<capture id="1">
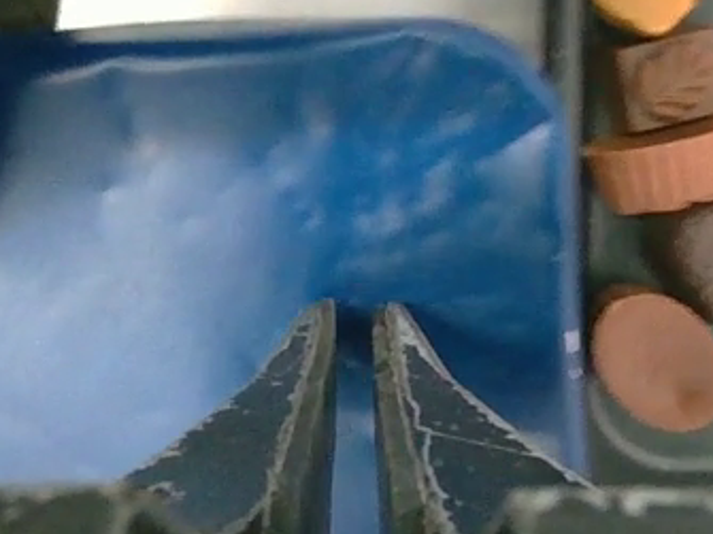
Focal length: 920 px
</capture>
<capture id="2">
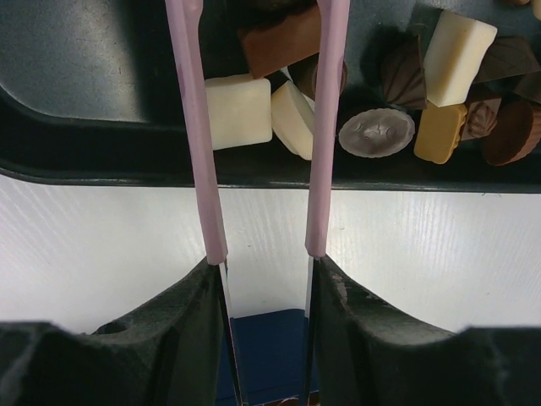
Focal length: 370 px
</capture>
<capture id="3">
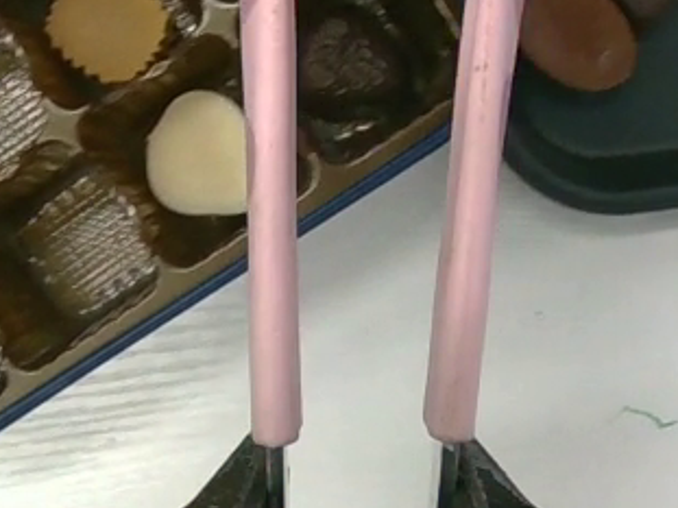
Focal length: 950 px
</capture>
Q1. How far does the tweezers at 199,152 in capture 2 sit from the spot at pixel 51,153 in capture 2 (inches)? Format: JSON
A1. {"answer_in": 2.8}

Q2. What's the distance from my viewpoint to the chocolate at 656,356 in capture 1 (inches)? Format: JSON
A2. {"answer_in": 7.8}

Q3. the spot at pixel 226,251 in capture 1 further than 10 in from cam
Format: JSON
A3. {"answer": false}

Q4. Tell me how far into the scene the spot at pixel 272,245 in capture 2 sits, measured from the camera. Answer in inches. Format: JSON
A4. {"answer_in": 8.7}

